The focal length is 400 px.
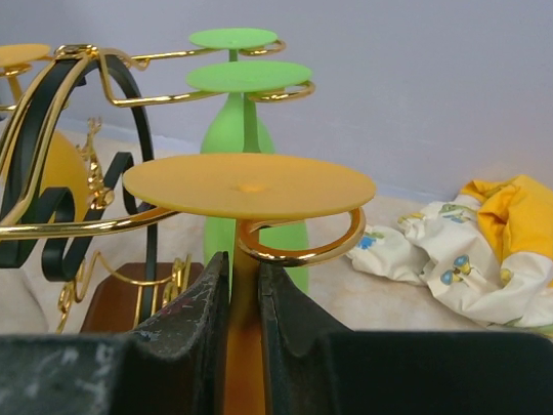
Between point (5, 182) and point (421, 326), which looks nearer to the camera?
point (5, 182)

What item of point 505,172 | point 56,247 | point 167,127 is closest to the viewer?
point 56,247

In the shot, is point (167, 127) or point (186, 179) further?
point (167, 127)

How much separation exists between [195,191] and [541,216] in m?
0.427

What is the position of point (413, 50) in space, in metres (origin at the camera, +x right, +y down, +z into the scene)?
(0.176, -0.203, 0.526)

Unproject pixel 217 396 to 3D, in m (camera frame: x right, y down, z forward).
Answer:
(-0.013, 0.041, 0.086)

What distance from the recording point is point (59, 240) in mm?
192

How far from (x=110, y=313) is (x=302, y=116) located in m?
0.397

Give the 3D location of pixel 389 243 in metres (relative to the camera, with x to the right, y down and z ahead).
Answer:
(0.135, 0.043, 0.486)

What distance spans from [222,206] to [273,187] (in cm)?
2.3

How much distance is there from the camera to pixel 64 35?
0.673m

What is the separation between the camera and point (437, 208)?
0.524 metres

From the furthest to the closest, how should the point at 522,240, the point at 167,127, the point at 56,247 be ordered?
the point at 167,127, the point at 522,240, the point at 56,247

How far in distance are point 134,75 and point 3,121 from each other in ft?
1.039

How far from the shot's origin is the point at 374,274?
18.42 inches

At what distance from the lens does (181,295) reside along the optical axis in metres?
0.104

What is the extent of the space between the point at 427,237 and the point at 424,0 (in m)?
0.285

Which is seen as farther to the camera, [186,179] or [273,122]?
[273,122]

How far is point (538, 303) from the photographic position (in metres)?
0.399

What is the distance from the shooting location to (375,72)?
1.821 ft

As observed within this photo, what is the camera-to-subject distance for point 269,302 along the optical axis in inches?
4.00

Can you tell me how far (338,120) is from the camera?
2.002 feet

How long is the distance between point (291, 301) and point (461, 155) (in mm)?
554
